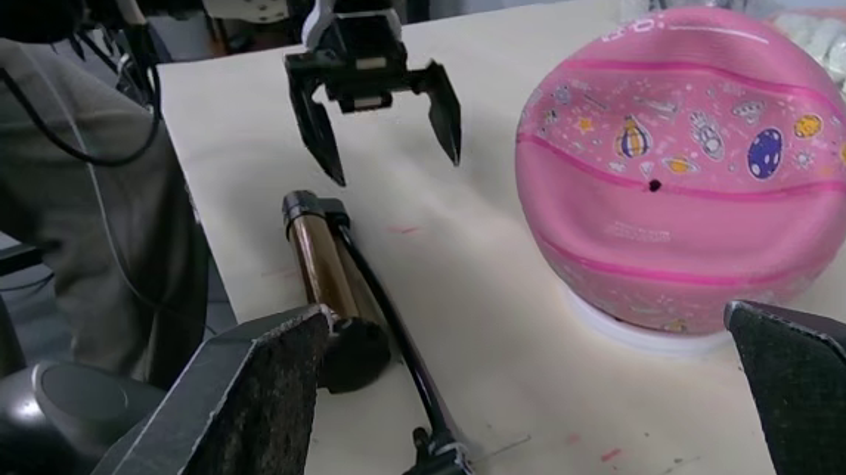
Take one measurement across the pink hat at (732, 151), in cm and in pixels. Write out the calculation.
True size ≈ 14.8 cm
Opposite edges: (536, 240), (841, 102)
Apparent size = sqrt((841 - 536)^2 + (240 - 102)^2) = 335 px
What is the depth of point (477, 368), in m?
0.301
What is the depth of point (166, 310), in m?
0.772
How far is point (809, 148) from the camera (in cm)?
24.3
